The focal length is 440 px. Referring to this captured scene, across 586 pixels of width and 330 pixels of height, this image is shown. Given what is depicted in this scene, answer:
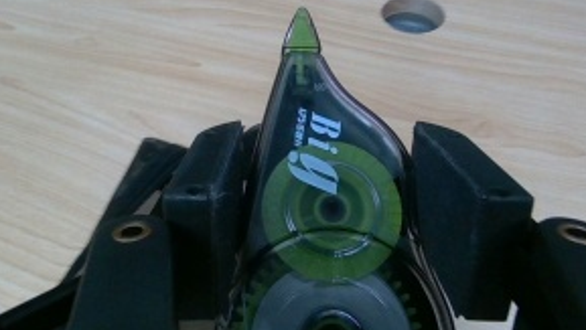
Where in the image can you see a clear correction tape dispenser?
[327,201]

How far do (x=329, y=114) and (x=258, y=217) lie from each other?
2.6cm

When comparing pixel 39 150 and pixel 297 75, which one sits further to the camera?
pixel 39 150

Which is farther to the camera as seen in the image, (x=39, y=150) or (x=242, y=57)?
(x=242, y=57)

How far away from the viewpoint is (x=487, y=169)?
82 mm

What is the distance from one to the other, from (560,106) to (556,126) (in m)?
0.019

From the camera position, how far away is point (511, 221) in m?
0.074

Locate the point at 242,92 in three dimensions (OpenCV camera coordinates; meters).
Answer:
(-0.036, -0.052, 0.308)

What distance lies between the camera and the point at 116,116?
299 mm

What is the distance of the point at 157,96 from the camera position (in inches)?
12.13

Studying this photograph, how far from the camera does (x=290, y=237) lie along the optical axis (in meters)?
0.080

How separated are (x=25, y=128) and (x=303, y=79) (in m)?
0.275

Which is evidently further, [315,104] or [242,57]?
[242,57]

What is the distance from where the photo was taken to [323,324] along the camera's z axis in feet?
0.254

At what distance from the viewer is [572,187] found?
0.256 m

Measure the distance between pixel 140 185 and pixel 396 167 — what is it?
0.131 m

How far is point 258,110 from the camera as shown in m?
0.297

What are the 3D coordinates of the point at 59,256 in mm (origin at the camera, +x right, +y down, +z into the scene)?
(-129, 50, 242)
